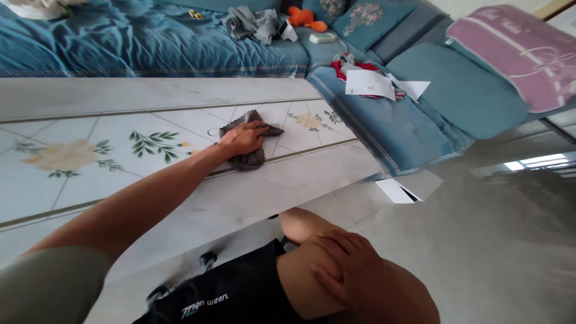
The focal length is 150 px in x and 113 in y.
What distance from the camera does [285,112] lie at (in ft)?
1.68

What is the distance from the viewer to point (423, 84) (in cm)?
93.3

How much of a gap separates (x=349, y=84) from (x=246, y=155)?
84.2 centimetres

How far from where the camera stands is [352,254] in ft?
0.85

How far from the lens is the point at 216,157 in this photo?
299mm

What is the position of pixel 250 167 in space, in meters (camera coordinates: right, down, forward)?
(-0.092, 0.019, 0.349)

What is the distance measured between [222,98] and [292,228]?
0.55m

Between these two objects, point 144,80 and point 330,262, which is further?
point 144,80

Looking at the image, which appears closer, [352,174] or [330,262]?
[330,262]

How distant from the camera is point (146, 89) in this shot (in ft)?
1.27

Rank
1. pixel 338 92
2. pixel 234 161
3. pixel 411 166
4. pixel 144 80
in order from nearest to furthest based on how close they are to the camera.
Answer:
pixel 234 161 → pixel 144 80 → pixel 411 166 → pixel 338 92

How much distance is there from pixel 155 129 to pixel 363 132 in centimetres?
88.3

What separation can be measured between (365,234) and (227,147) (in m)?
0.99

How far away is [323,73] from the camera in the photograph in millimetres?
908

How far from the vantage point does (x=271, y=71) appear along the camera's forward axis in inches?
32.48

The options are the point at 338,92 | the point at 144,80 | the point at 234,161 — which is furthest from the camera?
the point at 338,92

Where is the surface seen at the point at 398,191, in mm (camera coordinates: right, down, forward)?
(908, 326, 1290)

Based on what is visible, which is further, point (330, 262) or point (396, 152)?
point (396, 152)

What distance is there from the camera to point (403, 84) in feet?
2.97

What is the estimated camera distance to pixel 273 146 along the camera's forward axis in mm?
427

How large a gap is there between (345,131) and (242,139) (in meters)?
0.41

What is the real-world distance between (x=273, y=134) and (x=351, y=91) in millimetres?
684

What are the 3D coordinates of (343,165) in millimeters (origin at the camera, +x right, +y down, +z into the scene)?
(174, 16, 478)
